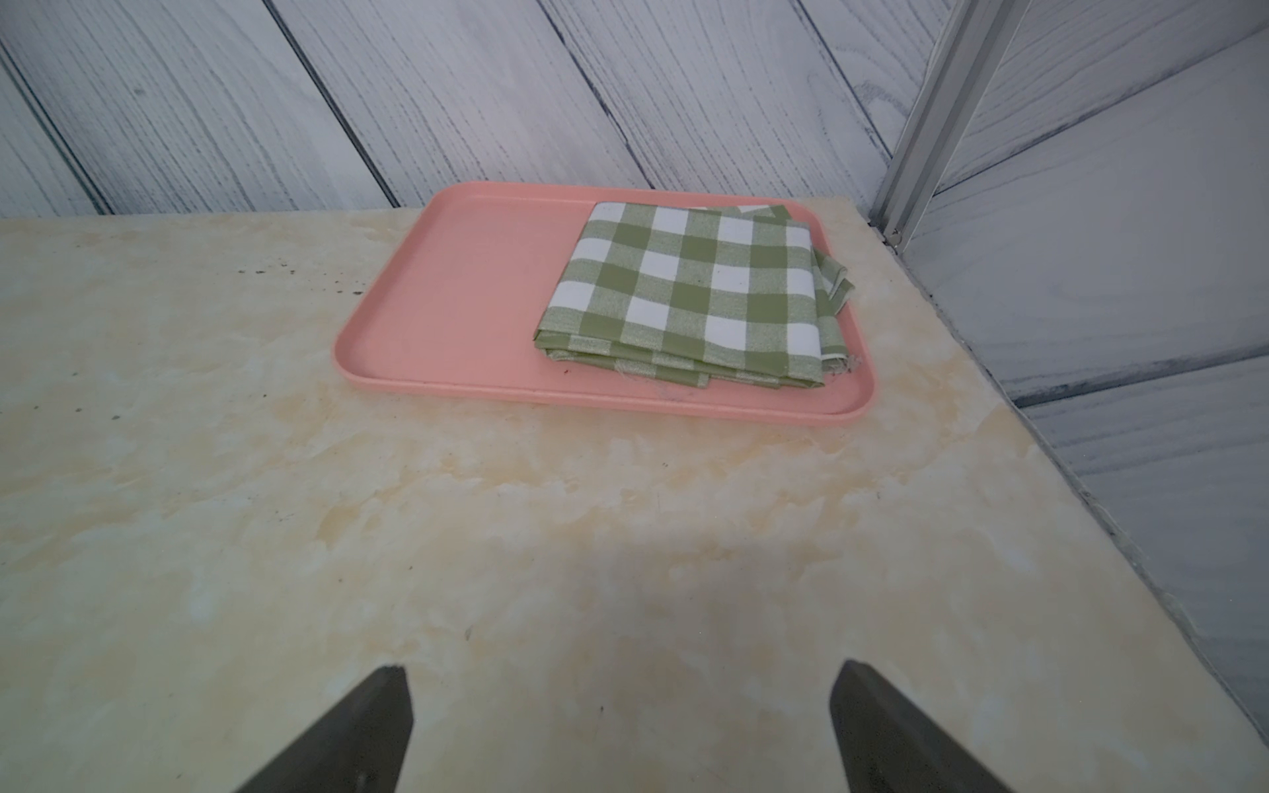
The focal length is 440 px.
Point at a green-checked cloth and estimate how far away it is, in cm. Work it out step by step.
Position in the image: (694, 295)
Edges: (554, 292), (845, 299)
Size in pixels = √((845 − 554)² + (299 − 292)²) = 291 px
Physical size ≈ 17.9 cm
Depth = focal length × physical size ÷ size in pixels = 440 × 17.9 ÷ 291 = 27.1 cm
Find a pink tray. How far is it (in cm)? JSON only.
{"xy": [438, 332], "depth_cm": 26.0}
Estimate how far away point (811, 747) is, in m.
0.153
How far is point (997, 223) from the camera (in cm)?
32.9
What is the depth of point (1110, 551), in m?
0.203
